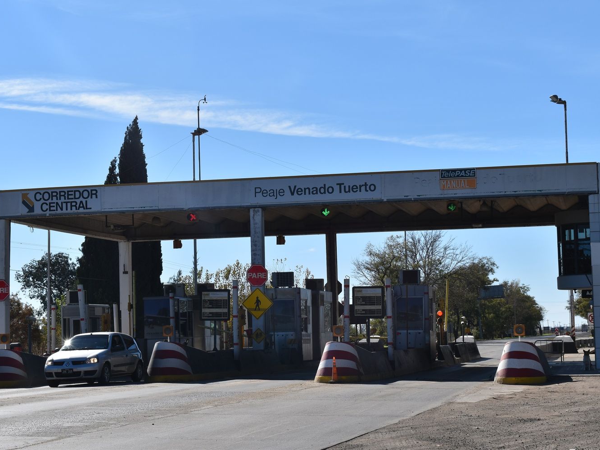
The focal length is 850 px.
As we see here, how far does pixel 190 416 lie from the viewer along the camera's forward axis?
12866 millimetres

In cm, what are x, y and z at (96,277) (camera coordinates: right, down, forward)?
(-1445, 372, 6057)

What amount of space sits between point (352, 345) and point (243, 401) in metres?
5.80

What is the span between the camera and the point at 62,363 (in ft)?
69.9

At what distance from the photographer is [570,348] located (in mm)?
45023

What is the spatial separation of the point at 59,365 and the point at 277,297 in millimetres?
10942

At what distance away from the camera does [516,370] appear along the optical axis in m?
19.3

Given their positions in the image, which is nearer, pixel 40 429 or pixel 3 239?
pixel 40 429

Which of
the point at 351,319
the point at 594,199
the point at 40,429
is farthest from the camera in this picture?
the point at 351,319

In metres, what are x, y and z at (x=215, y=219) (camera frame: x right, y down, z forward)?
(-3.42, -0.21, 34.47)

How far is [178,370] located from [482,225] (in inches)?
653

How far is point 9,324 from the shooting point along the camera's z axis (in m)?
28.1

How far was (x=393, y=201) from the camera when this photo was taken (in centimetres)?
2708

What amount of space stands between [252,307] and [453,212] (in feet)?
30.9

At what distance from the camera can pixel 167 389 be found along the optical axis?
18643 mm

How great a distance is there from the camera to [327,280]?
124 feet

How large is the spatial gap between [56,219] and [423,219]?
46.9ft

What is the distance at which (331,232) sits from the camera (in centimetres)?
3633

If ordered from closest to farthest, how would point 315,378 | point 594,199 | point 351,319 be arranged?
point 315,378 < point 594,199 < point 351,319

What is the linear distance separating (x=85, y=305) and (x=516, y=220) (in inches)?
684

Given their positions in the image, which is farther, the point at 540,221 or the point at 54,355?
the point at 540,221

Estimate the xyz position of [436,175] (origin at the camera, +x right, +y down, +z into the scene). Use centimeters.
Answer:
(424, -153, 2653)

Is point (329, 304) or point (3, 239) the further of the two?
point (329, 304)
